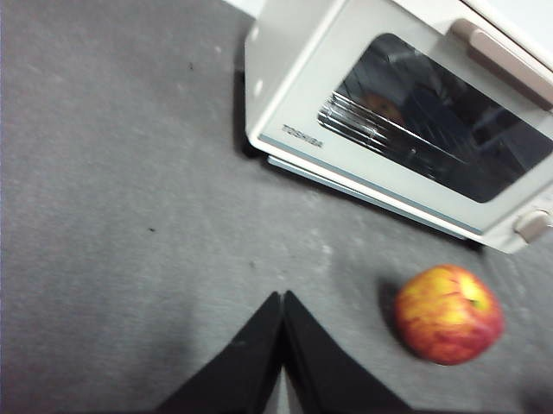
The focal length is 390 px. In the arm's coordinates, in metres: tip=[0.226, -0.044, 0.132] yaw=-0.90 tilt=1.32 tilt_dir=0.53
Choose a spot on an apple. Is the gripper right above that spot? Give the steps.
Apple: at (448, 315)
Going straight down, the gripper lands: below the picture
Offset right in the picture ≈ 0.169 m
Offset up in the picture ≈ 0.099 m
Picture right, in the arm's axes = (cos(yaw), sin(yaw)) = (cos(-0.90), sin(-0.90)) = (0.622, -0.783)
Picture up, in the arm's axes = (-sin(yaw), cos(yaw)) = (0.783, 0.622)
Move = offset right * picture right + offset up * picture up = 0.169 * (0.622, -0.783) + 0.099 * (0.783, 0.622) = (0.183, -0.071) m
New position = tip + move = (0.226, -0.044) + (0.183, -0.071) = (0.409, -0.115) m
Distance to move = sqrt(0.183^2 + (-0.071)^2) = 0.196 m
Lined up (within 0.02 m)? 0.196 >= 0.02, so no
